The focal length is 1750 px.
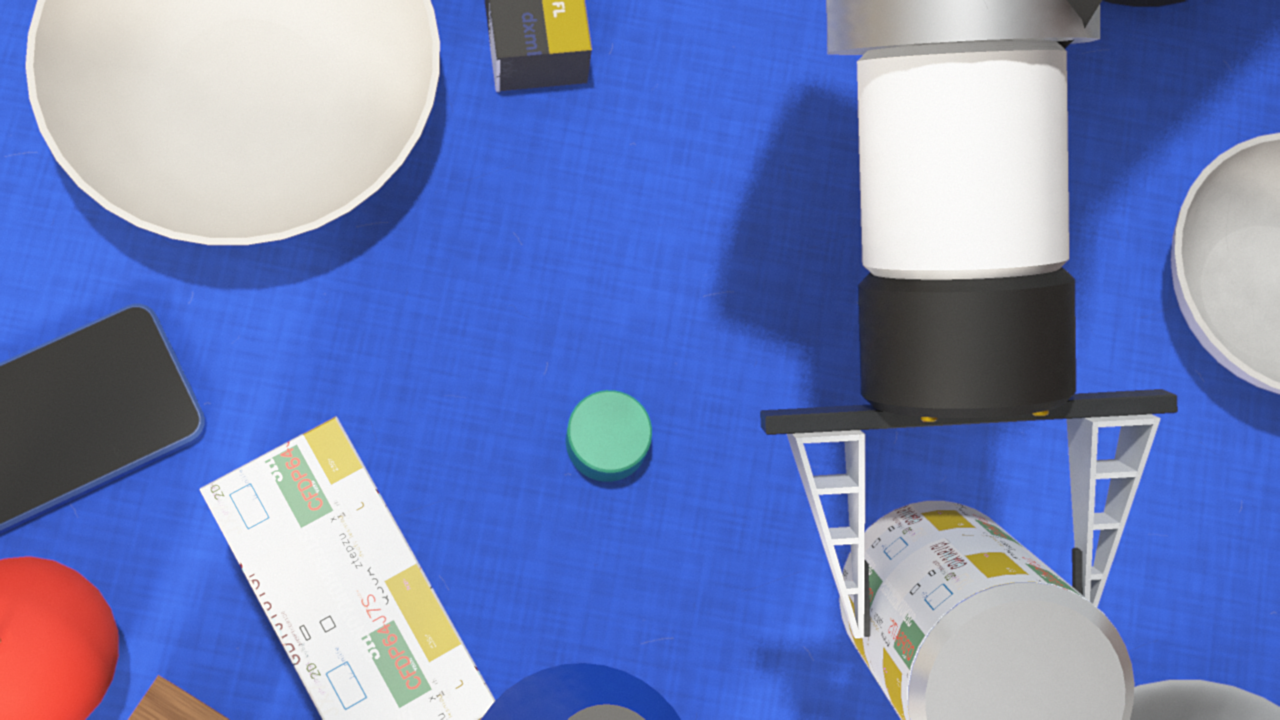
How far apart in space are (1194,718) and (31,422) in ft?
1.693

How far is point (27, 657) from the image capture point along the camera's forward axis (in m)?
0.666

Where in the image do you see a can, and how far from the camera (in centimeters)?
(982, 625), 49.5 centimeters

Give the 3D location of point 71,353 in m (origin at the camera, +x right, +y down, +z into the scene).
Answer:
(-0.247, -0.003, 0.759)

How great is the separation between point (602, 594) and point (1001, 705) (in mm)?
287

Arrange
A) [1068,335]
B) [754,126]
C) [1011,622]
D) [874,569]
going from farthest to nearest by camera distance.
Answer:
[754,126], [874,569], [1068,335], [1011,622]

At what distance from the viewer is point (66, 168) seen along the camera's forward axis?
2.440 ft

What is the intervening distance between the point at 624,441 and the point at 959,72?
0.969 feet

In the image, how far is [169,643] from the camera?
0.737 meters

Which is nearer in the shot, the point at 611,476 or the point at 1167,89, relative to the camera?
the point at 611,476

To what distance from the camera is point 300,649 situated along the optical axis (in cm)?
66.4

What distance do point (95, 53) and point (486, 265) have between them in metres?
0.200

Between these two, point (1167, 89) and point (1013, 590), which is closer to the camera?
point (1013, 590)

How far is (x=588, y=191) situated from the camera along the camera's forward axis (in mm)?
810

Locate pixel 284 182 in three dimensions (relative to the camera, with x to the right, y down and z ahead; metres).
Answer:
(-0.161, -0.080, 0.793)

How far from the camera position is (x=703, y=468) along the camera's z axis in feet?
2.554

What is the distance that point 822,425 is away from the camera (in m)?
0.541

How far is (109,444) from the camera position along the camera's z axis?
0.750 m
